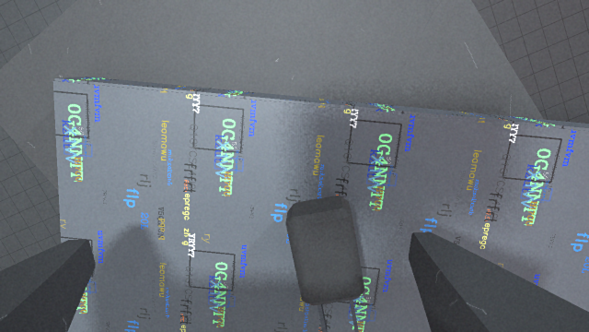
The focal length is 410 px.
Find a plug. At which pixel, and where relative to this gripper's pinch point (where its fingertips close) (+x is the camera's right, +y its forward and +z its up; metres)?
(325, 253), offset (0.025, 0.012, -0.004)

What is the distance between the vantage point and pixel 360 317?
0.179 meters

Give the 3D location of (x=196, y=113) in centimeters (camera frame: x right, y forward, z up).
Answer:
(-3.8, 16.1, 2.0)

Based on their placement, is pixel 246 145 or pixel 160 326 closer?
pixel 246 145

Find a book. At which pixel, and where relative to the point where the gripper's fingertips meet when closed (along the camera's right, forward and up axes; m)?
(236, 175), offset (-0.009, 0.029, 0.023)

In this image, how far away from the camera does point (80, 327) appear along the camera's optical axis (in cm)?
18.6

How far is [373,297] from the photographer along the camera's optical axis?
177 millimetres

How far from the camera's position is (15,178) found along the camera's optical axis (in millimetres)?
198

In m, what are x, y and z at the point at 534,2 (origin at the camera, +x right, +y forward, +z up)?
(0.099, 0.171, 0.068)

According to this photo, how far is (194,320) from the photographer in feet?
0.599

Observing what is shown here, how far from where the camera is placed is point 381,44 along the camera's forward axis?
17.6 centimetres

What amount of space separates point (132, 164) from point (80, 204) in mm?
29

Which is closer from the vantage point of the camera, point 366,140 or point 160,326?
point 366,140

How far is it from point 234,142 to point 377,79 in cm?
6.9

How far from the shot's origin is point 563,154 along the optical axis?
0.159 meters

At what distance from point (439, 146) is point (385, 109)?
0.084 feet

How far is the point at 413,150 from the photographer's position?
161 mm
